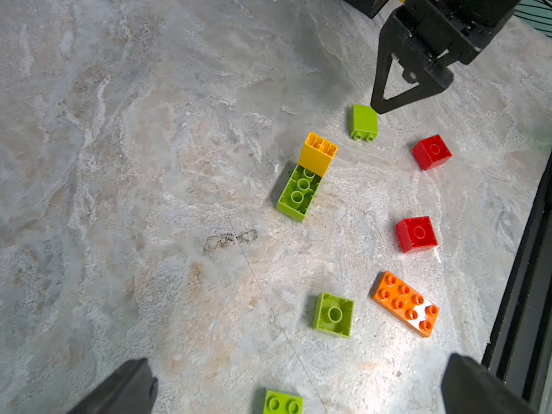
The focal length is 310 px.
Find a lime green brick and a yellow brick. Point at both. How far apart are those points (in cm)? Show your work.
Lime green brick: at (364, 117), depth ≈ 38.9 cm
Yellow brick: at (318, 151), depth ≈ 30.5 cm
Offset in the image plane ≈ 8.3 cm
Depth offset = 38.9 − 30.5 = 8.4 cm
Straight-line distance = √(offset in the image plane² + depth offset²) = √(8.3² + 8.4²) = 11.8 cm
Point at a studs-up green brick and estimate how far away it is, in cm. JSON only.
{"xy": [282, 409], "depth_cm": 25.8}
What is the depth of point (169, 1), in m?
0.427
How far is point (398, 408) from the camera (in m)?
0.280
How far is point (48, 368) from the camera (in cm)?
24.8
